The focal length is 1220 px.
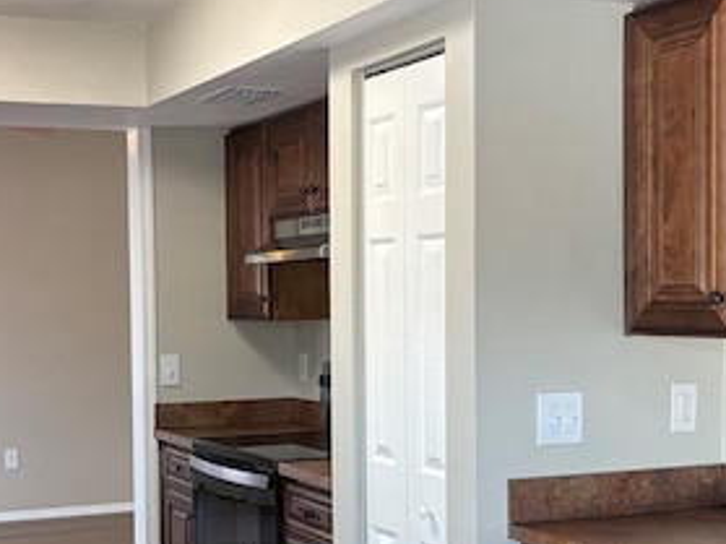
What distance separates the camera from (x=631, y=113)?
3.02 meters

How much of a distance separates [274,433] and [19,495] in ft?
11.5

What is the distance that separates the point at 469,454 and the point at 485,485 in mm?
81

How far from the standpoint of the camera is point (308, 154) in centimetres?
439

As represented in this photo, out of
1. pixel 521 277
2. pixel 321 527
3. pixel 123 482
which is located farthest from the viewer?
pixel 123 482

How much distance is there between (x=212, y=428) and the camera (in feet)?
16.2

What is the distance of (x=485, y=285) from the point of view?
9.47ft

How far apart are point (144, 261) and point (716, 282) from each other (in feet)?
8.98

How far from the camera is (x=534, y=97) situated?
9.69 feet

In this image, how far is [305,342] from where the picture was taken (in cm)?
510

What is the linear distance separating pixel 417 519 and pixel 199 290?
212 cm

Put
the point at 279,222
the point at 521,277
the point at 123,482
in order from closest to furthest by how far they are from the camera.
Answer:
1. the point at 521,277
2. the point at 279,222
3. the point at 123,482

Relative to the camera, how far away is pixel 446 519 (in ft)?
9.78

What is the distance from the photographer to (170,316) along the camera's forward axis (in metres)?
4.93

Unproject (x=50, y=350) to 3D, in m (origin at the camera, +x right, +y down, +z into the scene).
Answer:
(-2.00, 0.49, 7.67)

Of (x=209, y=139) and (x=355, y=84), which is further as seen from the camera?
(x=209, y=139)

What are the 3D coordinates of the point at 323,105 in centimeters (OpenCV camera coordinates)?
(-14, -57, 429)

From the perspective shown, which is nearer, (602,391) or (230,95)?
(602,391)

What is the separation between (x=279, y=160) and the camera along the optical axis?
462 cm

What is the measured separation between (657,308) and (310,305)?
77.7 inches

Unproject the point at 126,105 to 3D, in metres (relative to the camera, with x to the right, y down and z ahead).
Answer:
(-0.85, -0.60, 4.39)

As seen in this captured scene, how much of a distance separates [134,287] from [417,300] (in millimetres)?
2170

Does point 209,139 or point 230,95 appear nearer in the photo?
point 230,95
